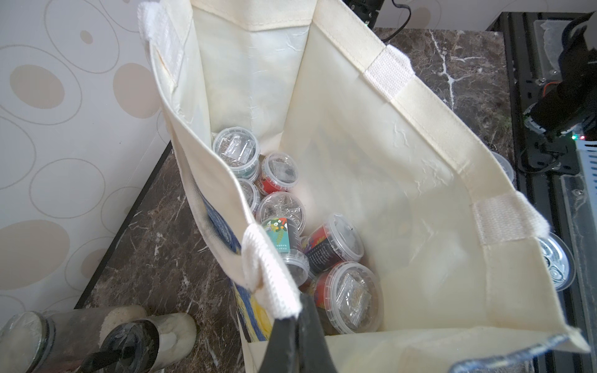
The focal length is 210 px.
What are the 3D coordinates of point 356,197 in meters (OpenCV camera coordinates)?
(0.081, 0.015, 0.278)

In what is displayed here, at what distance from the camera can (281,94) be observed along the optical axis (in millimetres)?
285

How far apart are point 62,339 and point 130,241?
200mm

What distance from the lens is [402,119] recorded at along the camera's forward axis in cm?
19.1

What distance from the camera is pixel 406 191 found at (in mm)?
216

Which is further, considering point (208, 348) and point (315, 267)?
point (208, 348)

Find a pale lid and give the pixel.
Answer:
[31, 339]

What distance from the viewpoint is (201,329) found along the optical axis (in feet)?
1.133

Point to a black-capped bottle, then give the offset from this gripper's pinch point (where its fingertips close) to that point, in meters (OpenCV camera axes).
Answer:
(136, 342), offset (-0.193, 0.126, 0.156)

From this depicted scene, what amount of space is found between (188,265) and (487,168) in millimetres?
444

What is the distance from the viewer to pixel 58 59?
1.098ft

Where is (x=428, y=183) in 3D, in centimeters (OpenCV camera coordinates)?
(12.3, -0.2, 19.5)

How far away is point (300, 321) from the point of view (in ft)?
0.245

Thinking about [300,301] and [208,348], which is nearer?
[300,301]

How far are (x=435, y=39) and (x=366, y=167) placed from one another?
0.498 metres

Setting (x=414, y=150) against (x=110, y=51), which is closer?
(x=414, y=150)

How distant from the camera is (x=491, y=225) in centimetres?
15.2

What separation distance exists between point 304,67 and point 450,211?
213 millimetres

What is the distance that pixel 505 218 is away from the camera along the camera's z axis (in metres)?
0.147
